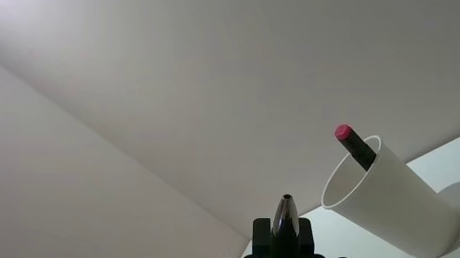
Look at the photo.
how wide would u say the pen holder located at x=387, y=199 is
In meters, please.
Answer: 0.067 m.
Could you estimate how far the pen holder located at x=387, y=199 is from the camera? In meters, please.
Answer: 0.322 m.
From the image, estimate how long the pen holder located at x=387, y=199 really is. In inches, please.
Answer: 5.1 in.
